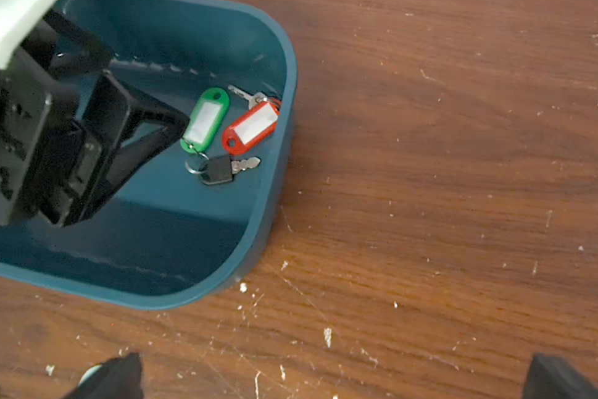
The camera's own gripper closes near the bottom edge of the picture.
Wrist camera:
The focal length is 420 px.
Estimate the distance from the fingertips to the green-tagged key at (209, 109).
~229 millimetres
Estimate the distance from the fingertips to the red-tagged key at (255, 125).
~207 millimetres
